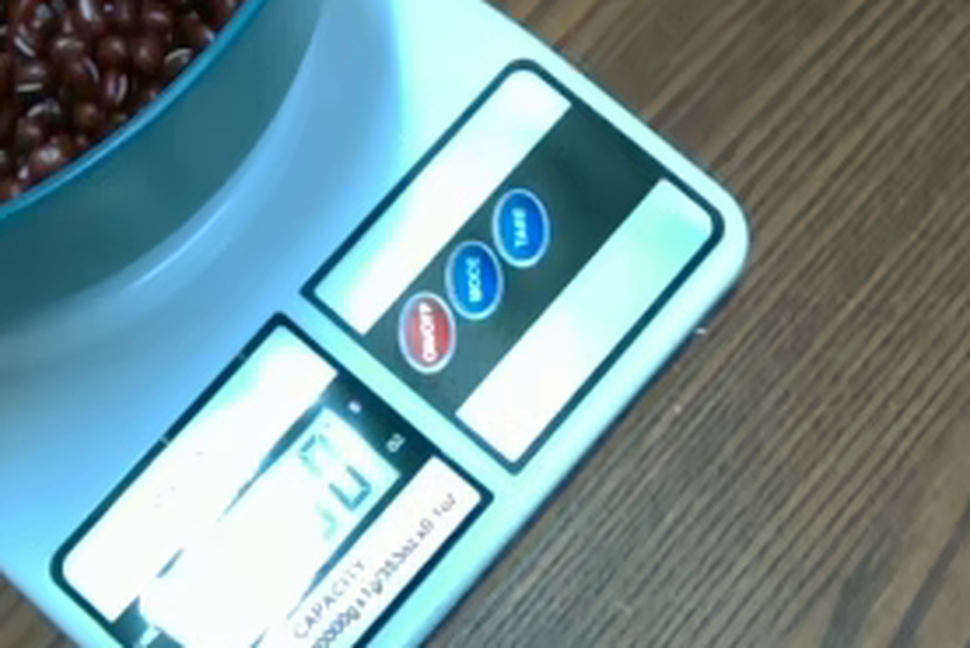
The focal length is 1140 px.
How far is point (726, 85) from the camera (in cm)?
25.0
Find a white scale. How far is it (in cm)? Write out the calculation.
Position in the image: (239, 460)
Endpoints: (14, 580), (527, 34)
Apparent size = sqrt((527 - 14)^2 + (580 - 34)^2) = 749 px
Real size: about 15.1 cm
Depth = focal length * real size / apparent size = 1140 * 15.1 / 749 = 23.0 cm
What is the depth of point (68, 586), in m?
0.218
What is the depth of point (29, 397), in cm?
22.6
